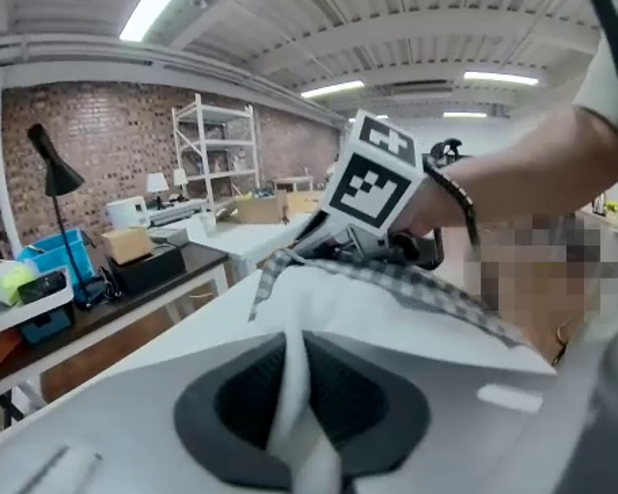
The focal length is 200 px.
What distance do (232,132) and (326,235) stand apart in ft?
12.15

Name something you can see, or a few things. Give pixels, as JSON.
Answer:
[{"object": "checked hem", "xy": [391, 276]}]

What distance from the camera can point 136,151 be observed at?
6.060ft

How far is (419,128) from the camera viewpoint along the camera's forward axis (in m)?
4.94

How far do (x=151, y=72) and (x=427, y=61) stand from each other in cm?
461.9

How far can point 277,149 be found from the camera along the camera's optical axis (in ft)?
13.78

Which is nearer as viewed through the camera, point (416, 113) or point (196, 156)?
point (196, 156)

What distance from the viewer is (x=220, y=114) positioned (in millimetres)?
2312

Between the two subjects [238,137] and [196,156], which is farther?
[238,137]

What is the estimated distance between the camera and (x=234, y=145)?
2.81 m

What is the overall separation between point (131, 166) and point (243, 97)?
2357 mm

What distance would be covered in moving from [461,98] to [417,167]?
6.39 m

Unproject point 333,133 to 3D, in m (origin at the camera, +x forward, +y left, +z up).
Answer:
(6.415, -0.888, 3.839)

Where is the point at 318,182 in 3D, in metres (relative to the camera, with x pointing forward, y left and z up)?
(5.980, -0.304, 1.929)

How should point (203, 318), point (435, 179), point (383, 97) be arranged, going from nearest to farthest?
point (435, 179) → point (203, 318) → point (383, 97)

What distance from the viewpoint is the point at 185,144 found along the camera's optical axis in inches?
91.95

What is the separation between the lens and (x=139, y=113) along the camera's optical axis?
1.74 meters

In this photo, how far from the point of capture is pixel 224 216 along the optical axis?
1.15 meters
